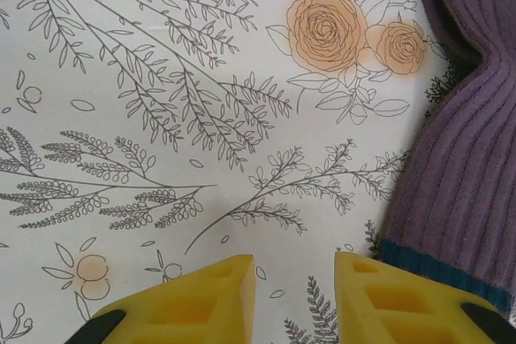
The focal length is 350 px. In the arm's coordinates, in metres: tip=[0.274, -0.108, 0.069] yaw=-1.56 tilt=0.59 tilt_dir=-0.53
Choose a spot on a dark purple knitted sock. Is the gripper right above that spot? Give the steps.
Dark purple knitted sock: at (466, 207)
Going straight down, the gripper lands at: (249, 230)
Offset right in the picture ≈ 0.107 m
Offset up in the picture ≈ 0.005 m
Picture right, in the arm's axes = (cos(yaw), sin(yaw)) = (cos(-1.56), sin(-1.56)) = (0.011, -1.000)
Picture up, in the arm's axes = (-sin(yaw), cos(yaw)) = (1.000, 0.011)
Move = offset right × picture right + offset up × picture up = 0.107 × (0.011, -1.000) + 0.005 × (1.000, 0.011) = (0.006, -0.107) m
New position = tip + move = (0.274, -0.108) + (0.006, -0.107) = (0.280, -0.215) m
Length of the move = √(0.006² + (-0.107)²) = 0.107 m
Lined up (within 0.02 m)? 0.107 ≥ 0.02, so no
